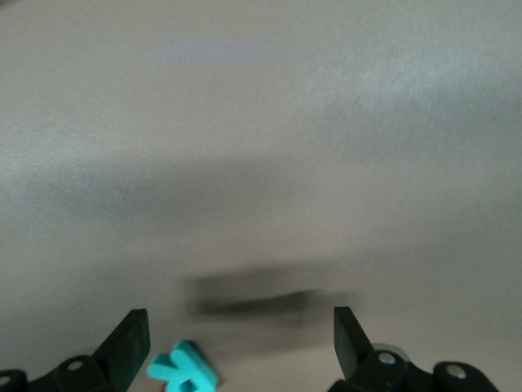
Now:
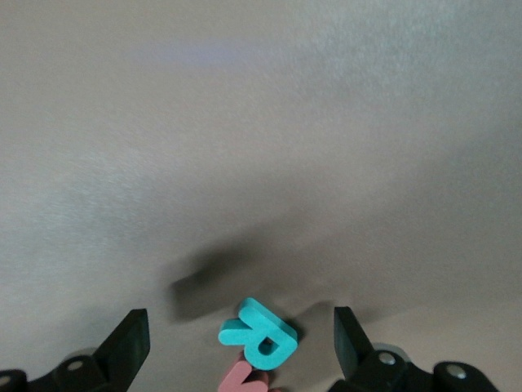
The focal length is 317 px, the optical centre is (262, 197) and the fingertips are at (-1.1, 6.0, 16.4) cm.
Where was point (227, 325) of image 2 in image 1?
[158, 360]
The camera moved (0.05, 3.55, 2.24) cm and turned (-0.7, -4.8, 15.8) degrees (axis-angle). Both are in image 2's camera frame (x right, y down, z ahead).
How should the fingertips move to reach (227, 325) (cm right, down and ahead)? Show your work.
In image 1: (158, 360)
Lens distortion: small
Corrected for the turn = (158, 360) rotated by (0.7, 4.8, -15.8) degrees = (233, 370)
Shift in y = 370 − 325 = 45 px
Pixels from centre = 370 − 197 = 173 px
Depth = (focal length × move down − pixels from centre × move ahead) ÷ shift = (317 × 3.55 − 173 × 2.24) ÷ 45 = (1125.35 − 387.52) ÷ 45 = 737.83 ÷ 45 = 16.4 cm
Right of the camera = (x − centre x) × depth ÷ focal length = (227 − 262) × 16.4 ÷ 317 = -1.8 cm
Down from the camera = (y − centre y) × depth ÷ focal length = (325 − 197) × 16.4 ÷ 317 = 6.6 cm
Offset = (right, down, depth) − fingertips = (-1.8, 6.6, 16.4) − (-1.1, 6.0, 16.4) = (-0.7, 0.6, 0.0) cm
Would closing now pinch that exact spot? yes
